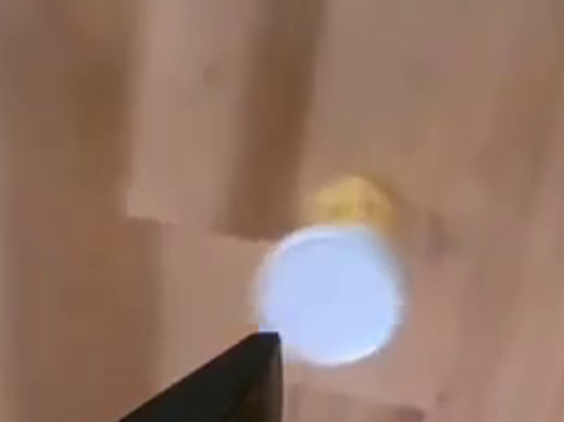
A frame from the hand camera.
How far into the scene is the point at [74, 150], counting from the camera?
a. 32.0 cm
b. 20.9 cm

b

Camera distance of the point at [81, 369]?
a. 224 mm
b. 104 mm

a

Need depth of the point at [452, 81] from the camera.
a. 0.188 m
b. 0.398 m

a

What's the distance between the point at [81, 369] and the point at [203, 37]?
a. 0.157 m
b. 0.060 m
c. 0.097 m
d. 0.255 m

c

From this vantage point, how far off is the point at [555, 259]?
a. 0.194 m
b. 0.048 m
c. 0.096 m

a

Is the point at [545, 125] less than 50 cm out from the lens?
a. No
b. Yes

b

